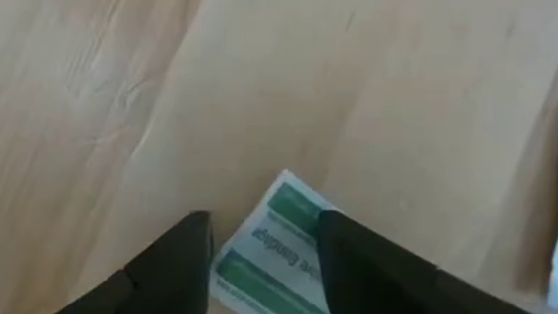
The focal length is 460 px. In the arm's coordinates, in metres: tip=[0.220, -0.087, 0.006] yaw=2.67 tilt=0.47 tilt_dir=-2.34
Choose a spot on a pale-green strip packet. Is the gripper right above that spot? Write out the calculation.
Pale-green strip packet: pixel (281, 279)
Going straight down, the gripper lands at: (267, 235)
Error right in the image ≈ 0.001 m
Error up in the image ≈ -0.008 m
Image right, in the arm's axes = (cos(yaw), sin(yaw)) = (cos(2.67), sin(2.67)) = (-0.891, 0.454)
Image up, in the arm's axes = (-sin(yaw), cos(yaw)) = (-0.454, -0.891)
Move = error right · image right + error up · image up = 0.001 · (-0.891, 0.454) + (-0.008) · (-0.454, -0.891) = (0.003, 0.008) m
New position = tip + move = (0.220, -0.087) + (0.003, 0.008) = (0.223, -0.079) m
Length of the move = √(0.003² + 0.008²) = 0.009 m
Lined up (within 0.02 m)? 0.009 < 0.02, so yes
